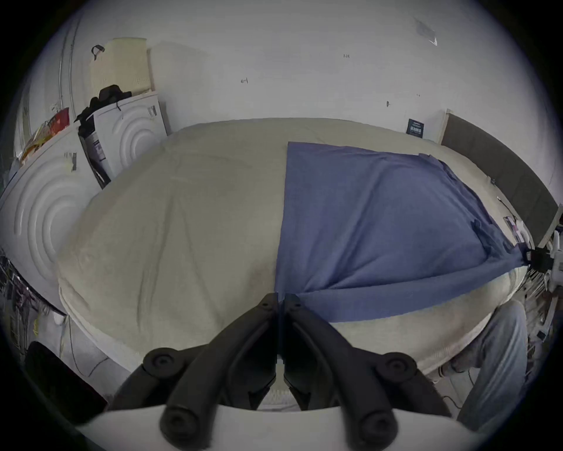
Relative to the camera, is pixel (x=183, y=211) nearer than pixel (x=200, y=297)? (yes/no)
No.
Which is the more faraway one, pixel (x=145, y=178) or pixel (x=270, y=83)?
Pixel (x=270, y=83).
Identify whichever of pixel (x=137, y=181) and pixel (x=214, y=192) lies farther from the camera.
Pixel (x=137, y=181).
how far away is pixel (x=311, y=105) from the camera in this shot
34.7 in.
